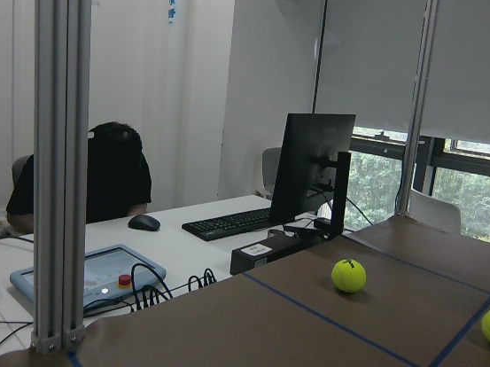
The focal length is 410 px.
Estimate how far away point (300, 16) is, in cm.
294.8
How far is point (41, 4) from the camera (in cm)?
51.2
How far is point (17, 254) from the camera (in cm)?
110.1
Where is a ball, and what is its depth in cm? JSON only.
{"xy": [348, 273], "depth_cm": 84.4}
